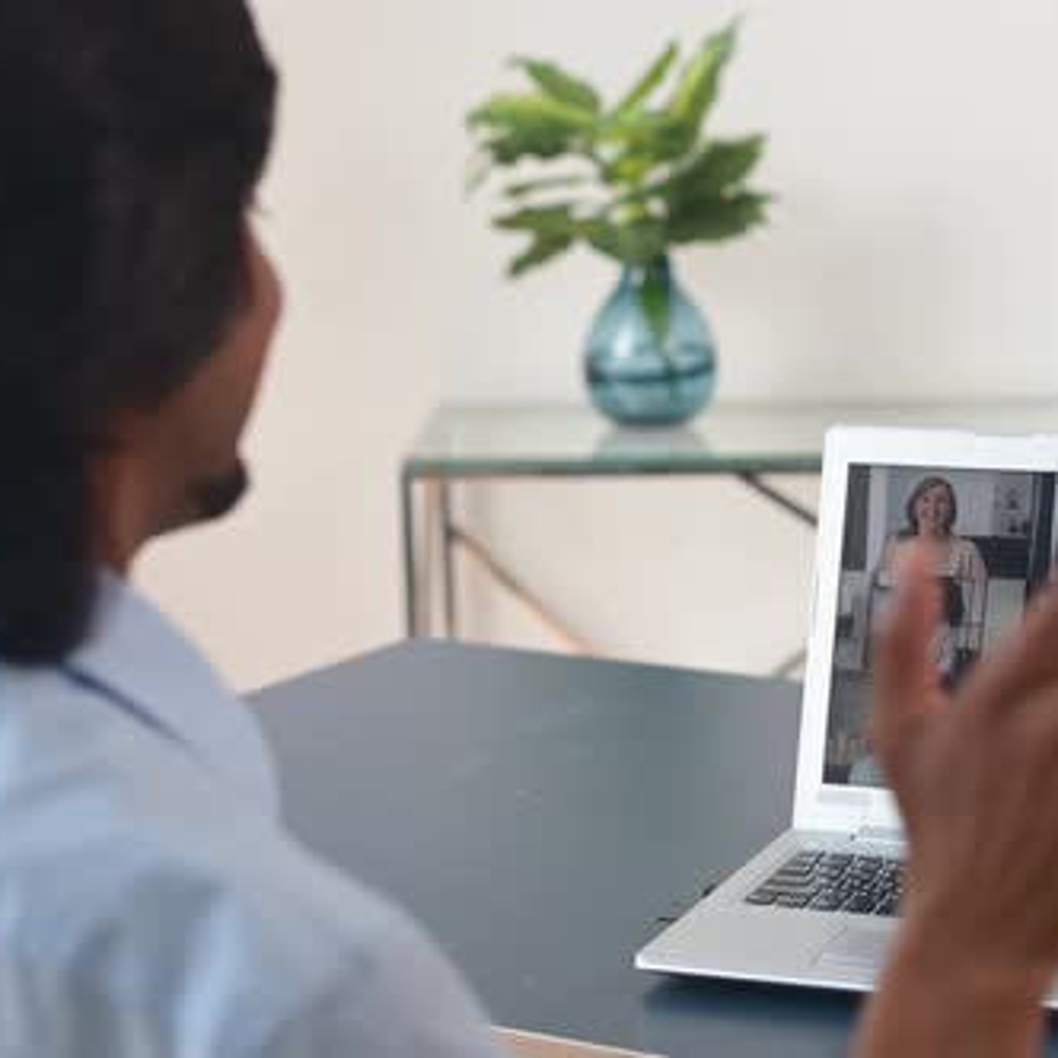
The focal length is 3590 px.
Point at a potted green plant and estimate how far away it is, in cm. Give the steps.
Position in the image: (626, 211)
Endpoints: (584, 81), (673, 422)
Apparent size = sqrt((673 - 584)^2 + (422 - 81)^2) = 352 px
Physical size ≈ 37.0 cm
Depth = focal length * physical size / apparent size = 3590 * 37.0 / 352 = 377.4 cm
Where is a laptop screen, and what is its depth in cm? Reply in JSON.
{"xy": [1040, 536], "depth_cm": 218.5}
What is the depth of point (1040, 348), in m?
3.974
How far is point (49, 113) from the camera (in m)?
1.444
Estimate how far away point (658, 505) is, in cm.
424.4
